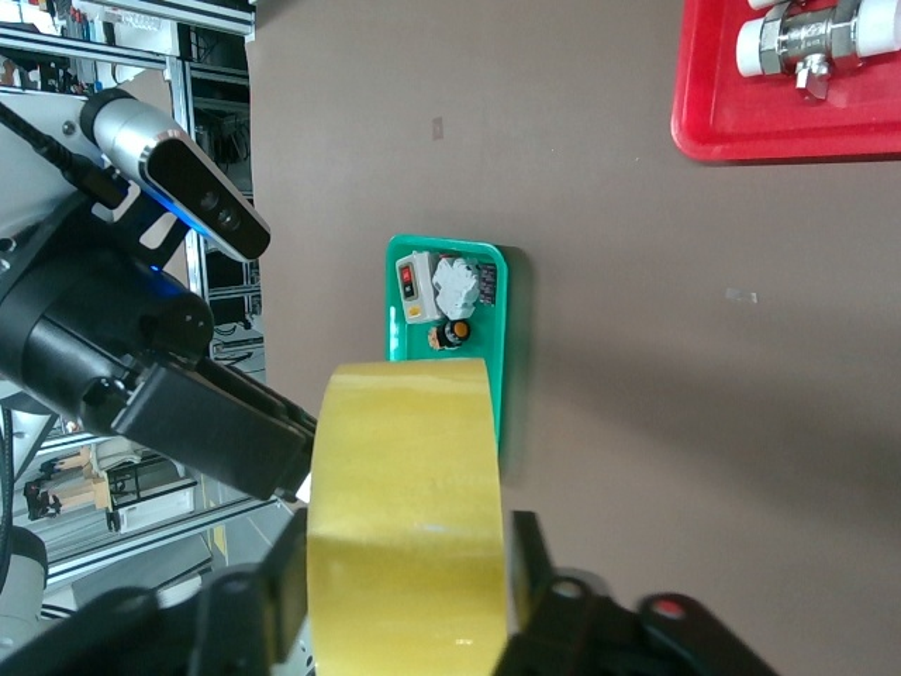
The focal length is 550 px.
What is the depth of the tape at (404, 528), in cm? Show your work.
True span ~ 4.8 cm
Edges: (309, 522), (500, 516)
Apparent span = sqrt((500 - 309)**2 + (522 - 516)**2) = 191 px
Depth = focal length * true span / apparent span = 550 * 4.8 / 191 = 13.8 cm
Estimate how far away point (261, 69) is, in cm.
118.5
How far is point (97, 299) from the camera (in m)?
0.203
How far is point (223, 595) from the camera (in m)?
0.111
